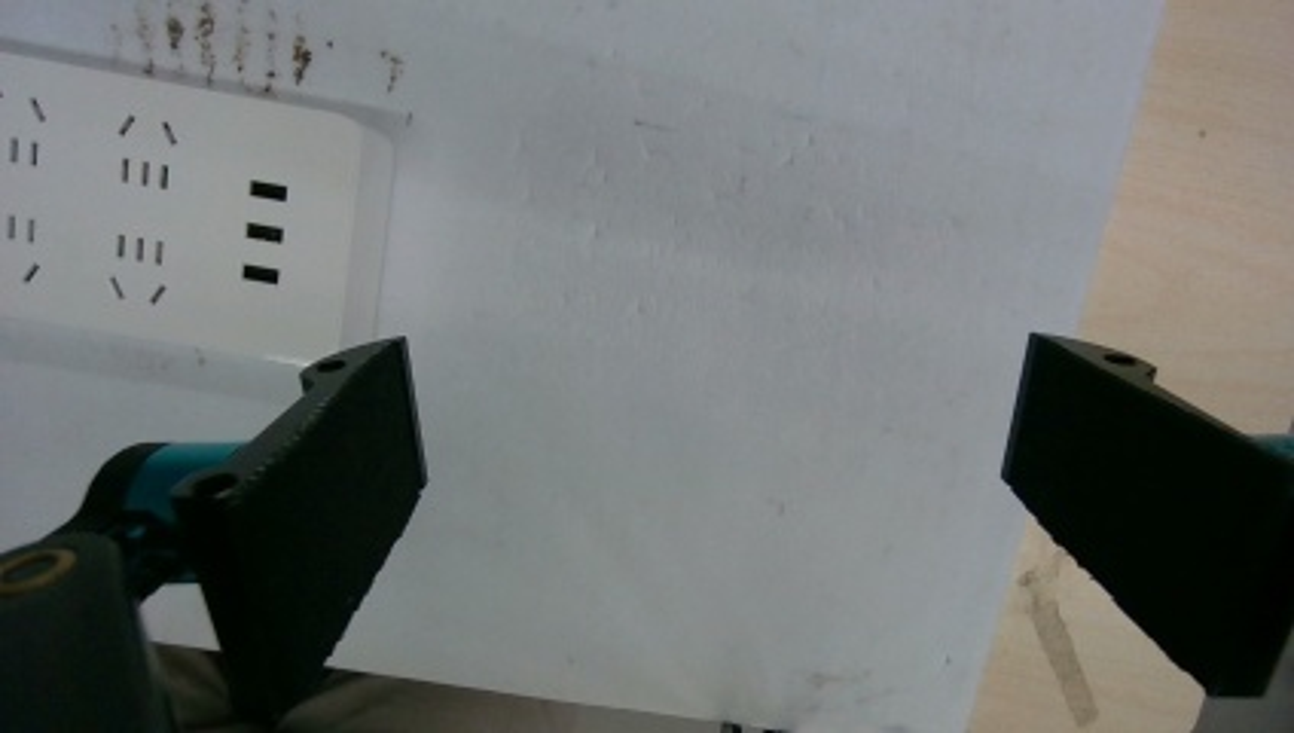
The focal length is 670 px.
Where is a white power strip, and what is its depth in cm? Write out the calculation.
Position in the image: (196, 196)
Opposite edges: (162, 337), (203, 90)
Span in pixels = √((203 - 162)² + (337 - 90)²) = 250 px
Actual span ≈ 8.3 cm
Distance = focal length × actual span / span in pixels = 670 × 8.3 / 250 = 22.2 cm
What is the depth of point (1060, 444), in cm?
9.3
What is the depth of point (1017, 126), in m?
0.250
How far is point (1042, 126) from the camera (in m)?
0.250
